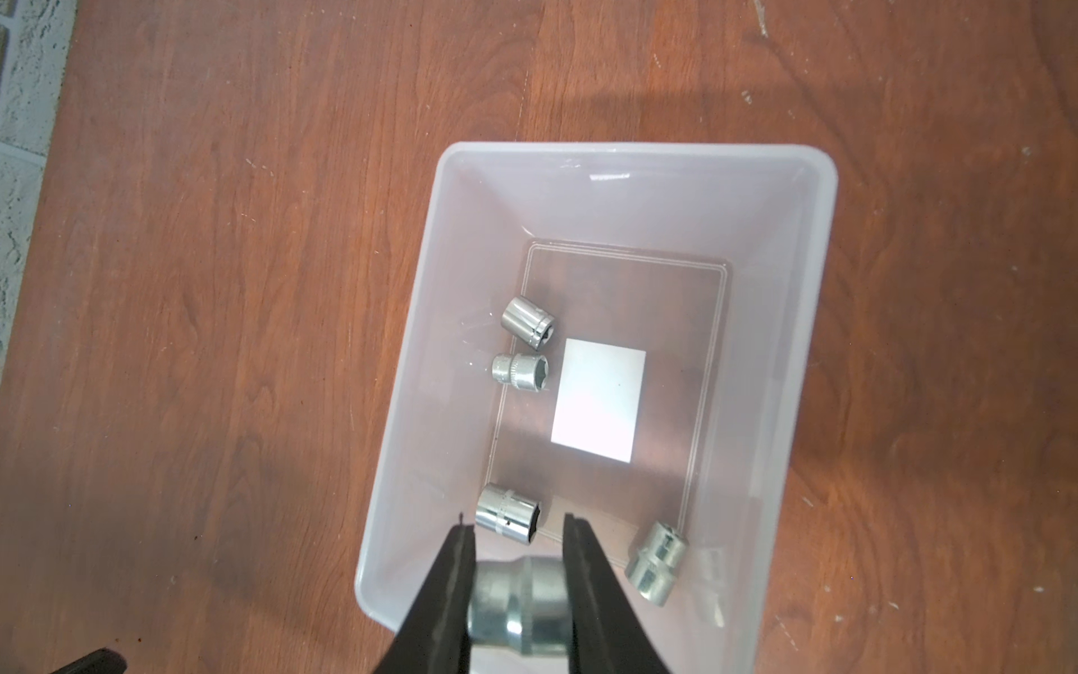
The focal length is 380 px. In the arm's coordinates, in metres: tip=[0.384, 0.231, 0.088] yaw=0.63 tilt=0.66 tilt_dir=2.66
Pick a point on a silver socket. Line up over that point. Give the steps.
Silver socket: pixel (519, 608)
Going straight down, the gripper lands at: (523, 546)
Gap right in the picture ≈ 0.007 m
Gap up in the picture ≈ 0.000 m
Picture right, in the arm's axes = (cos(yaw), sin(yaw)) = (cos(0.63), sin(0.63)) = (0.808, 0.589)
Picture up, in the arm's axes = (-sin(yaw), cos(yaw)) = (-0.589, 0.808)
Move = gap right × picture right + gap up × picture up = 0.007 × (0.808, 0.589) + 0.000 × (-0.589, 0.808) = (0.006, 0.004) m
Goal = tip + move = (0.384, 0.231) + (0.006, 0.004) = (0.390, 0.235) m
Length of the move = √(0.006² + 0.004²) = 0.007 m
Lined up already (within 0.02 m)? 0.007 < 0.02, so yes
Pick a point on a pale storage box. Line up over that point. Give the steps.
Pale storage box: pixel (810, 291)
Going straight down, the gripper lands at: (523, 546)
Gap right in the picture ≈ 0.067 m
Gap up in the picture ≈ 0.059 m
Picture right, in the arm's axes = (cos(yaw), sin(yaw)) = (cos(0.63), sin(0.63)) = (0.808, 0.589)
Picture up, in the arm's axes = (-sin(yaw), cos(yaw)) = (-0.589, 0.808)
Move = gap right × picture right + gap up × picture up = 0.067 × (0.808, 0.589) + 0.059 × (-0.589, 0.808) = (0.019, 0.087) m
Goal = tip + move = (0.384, 0.231) + (0.019, 0.087) = (0.403, 0.318) m
Length of the move = √(0.019² + 0.087²) = 0.089 m
Lined up already (within 0.02 m)? 0.089 ≥ 0.02, so no
